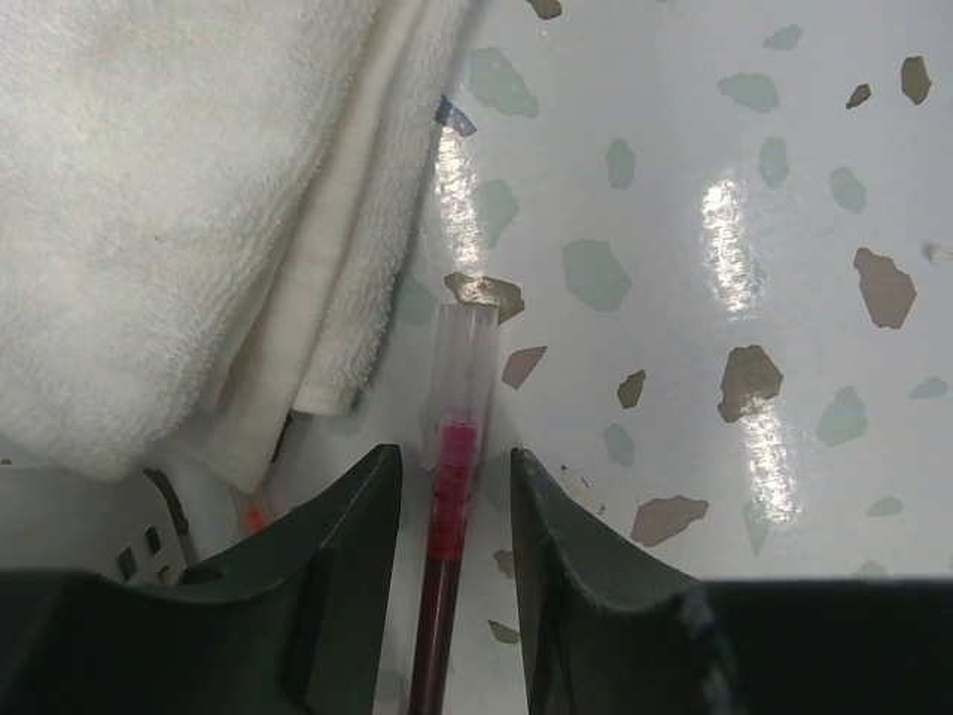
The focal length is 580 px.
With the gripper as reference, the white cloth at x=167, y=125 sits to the left.
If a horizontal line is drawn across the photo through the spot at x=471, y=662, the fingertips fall above it.
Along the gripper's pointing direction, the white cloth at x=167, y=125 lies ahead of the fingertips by 4 cm.
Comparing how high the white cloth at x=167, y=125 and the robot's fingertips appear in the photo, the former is higher.
